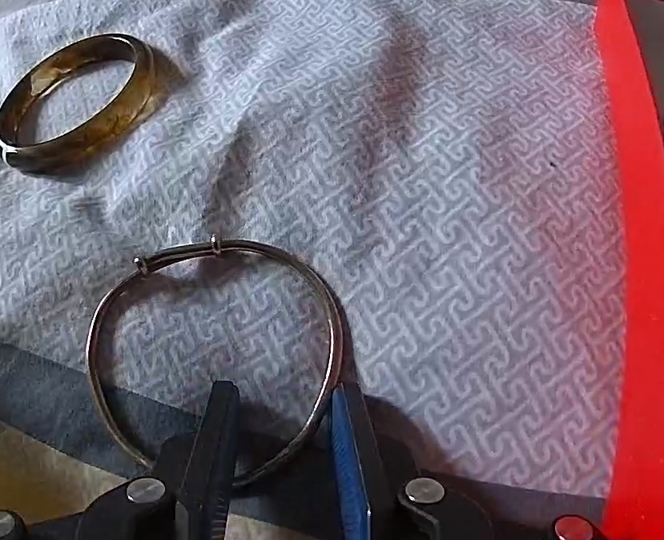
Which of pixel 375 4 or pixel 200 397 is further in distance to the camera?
pixel 375 4

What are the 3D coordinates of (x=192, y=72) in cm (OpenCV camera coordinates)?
(-5.3, -7.7, 17.5)

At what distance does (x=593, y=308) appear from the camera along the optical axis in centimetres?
11.4

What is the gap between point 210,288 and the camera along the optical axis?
0.13 meters

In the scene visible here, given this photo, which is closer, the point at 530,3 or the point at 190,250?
the point at 190,250

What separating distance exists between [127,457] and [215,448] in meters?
0.04

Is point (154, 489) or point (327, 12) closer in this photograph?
point (154, 489)

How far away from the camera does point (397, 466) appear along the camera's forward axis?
8.8cm

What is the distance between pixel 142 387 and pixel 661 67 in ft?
0.68

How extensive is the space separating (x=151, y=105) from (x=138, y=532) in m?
0.15

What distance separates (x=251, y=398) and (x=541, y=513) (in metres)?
0.07

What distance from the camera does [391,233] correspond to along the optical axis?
132 mm

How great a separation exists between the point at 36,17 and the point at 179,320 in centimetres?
22.0

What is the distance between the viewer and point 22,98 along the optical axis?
180 mm

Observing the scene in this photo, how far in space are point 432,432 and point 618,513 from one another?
0.159ft

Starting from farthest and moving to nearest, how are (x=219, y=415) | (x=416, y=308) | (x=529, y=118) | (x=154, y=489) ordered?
(x=529, y=118) → (x=416, y=308) → (x=219, y=415) → (x=154, y=489)

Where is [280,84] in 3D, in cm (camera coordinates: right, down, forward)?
(-1.7, -6.4, 16.1)

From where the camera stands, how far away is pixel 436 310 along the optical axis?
0.397 ft

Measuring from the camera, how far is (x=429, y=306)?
0.12m

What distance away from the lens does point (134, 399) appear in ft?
0.39

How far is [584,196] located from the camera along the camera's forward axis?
129 mm

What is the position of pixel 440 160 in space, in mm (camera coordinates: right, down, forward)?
(32, -32, 140)

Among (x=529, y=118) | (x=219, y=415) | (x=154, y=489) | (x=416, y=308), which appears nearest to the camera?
(x=154, y=489)
